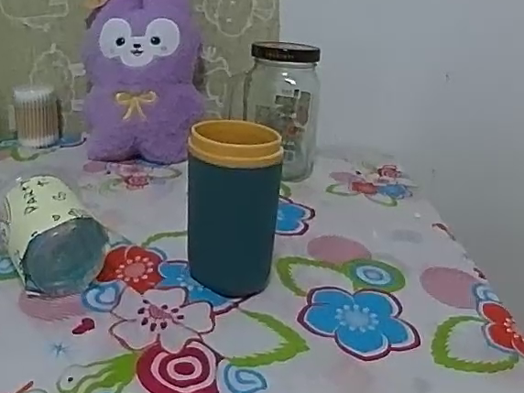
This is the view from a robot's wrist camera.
If the arm's fingers were set just wide enough for the cup, would they be too narrow for the purple plush toy?
A. yes
B. no
A.
Looking through the back of a transparency of this image, is the cup on the left or right of the purple plush toy?
A. right
B. left
B.
Which would survive longer if the image were gradually cropped from the right: the cup or the purple plush toy?
A. the purple plush toy
B. the cup
A.
Which item needs only a narrow doorway for the arm to carry it through, the cup or the purple plush toy?
A. the purple plush toy
B. the cup
B.
